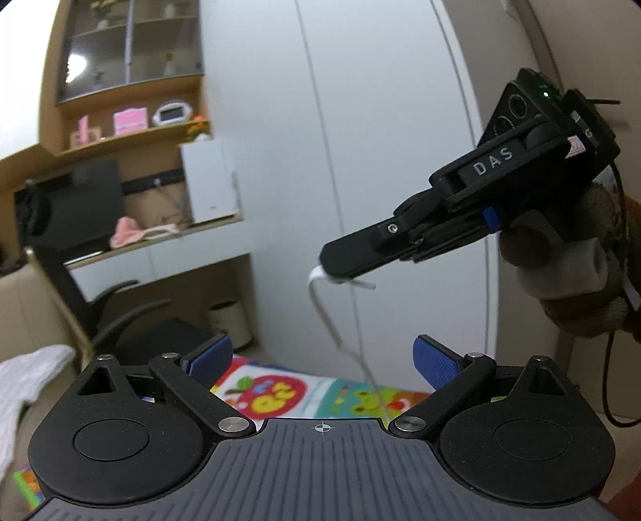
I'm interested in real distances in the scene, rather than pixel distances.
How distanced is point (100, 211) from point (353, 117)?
1419mm

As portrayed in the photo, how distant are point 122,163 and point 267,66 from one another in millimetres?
1205

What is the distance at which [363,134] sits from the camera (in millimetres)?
555

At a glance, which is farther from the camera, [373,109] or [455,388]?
[373,109]

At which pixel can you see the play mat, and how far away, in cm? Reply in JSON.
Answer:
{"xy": [280, 396], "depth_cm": 44.1}

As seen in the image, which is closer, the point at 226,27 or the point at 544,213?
the point at 544,213

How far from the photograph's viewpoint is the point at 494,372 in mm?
83

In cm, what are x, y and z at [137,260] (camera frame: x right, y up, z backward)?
(-78.3, 2.8, -110.6)

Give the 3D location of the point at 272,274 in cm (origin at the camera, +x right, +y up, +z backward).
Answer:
(-19.8, -2.8, -120.4)

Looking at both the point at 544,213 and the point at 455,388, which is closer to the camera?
the point at 455,388

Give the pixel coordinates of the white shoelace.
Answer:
(313, 278)

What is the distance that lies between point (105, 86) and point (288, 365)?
1.878 meters

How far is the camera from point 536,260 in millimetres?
138

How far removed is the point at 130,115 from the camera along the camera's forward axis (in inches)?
50.60

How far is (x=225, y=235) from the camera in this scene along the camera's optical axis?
1.302 meters

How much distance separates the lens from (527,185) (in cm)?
12.3

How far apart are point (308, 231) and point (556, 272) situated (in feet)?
2.493

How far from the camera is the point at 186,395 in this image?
0.069 m

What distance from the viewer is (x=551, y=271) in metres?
0.128
